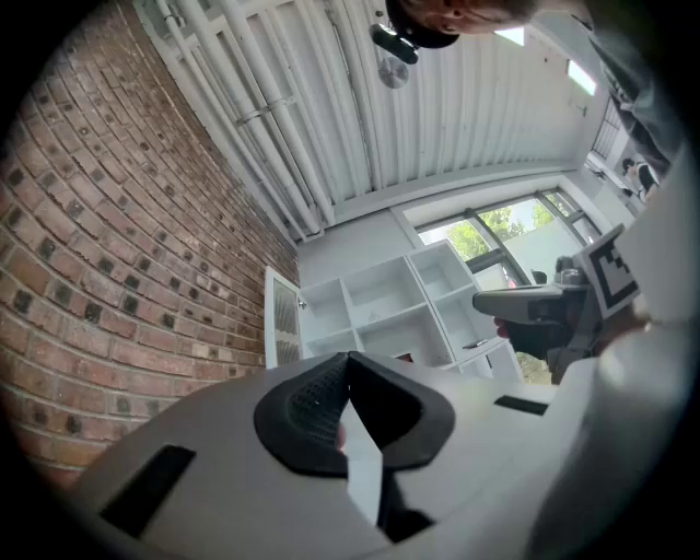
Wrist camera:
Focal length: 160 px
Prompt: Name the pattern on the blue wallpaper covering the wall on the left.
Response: It's not blue wallpaper; it's a reddish brick wall.

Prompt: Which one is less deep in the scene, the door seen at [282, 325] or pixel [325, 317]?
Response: Going with the door seen at [282, 325].

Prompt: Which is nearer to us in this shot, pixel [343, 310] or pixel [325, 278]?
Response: Pixel [343, 310] is closer to the camera.

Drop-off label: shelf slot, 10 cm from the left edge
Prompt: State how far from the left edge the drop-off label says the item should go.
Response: The label says it should go 10 cm from the left edge.

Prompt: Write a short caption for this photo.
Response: A fisheye view past black gripper fingers shows a brick wall, white shelving and a person in a bright room.

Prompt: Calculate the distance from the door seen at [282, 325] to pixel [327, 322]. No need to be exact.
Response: Roughly 43 centimetres in a straight line.

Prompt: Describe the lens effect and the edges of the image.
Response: Fisheye distortion with dark corners

